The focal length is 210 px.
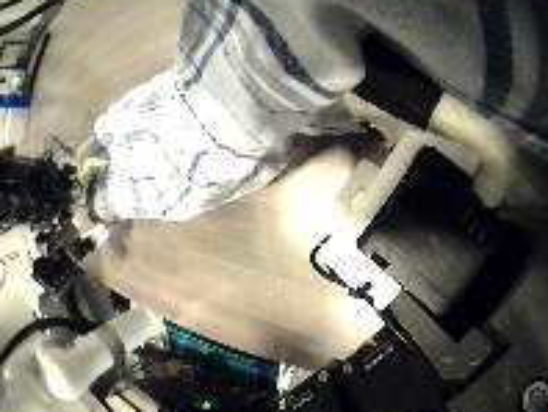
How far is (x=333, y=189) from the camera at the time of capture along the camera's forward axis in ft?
0.686

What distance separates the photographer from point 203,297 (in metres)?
0.280

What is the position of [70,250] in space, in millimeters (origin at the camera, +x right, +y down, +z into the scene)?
(-274, 45, 200)

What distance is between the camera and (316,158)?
211 mm

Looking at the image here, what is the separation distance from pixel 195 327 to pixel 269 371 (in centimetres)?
21.5

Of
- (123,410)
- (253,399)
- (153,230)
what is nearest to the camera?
(153,230)

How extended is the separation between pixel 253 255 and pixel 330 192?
11.6cm

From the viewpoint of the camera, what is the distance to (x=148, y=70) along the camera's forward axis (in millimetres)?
266

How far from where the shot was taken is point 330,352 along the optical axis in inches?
8.83

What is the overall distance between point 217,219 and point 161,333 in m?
0.444

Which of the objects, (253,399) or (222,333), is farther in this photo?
(253,399)

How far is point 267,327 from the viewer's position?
25.1cm

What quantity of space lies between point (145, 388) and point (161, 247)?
38.9 centimetres

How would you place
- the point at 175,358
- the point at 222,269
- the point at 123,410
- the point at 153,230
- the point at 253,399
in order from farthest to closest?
the point at 123,410
the point at 175,358
the point at 253,399
the point at 153,230
the point at 222,269

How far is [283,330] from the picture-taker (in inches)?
9.55

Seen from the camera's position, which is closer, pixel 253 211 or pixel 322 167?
pixel 322 167

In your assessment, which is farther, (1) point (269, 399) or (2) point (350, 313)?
(1) point (269, 399)

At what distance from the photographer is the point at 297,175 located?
0.219m

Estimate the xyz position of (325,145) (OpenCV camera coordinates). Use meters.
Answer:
(0.051, -0.061, 0.207)

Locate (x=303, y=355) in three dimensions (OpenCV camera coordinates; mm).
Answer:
(44, 200, 237)

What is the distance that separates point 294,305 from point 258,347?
0.099m

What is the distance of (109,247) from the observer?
35.0 centimetres

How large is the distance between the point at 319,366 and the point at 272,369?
7.63 inches
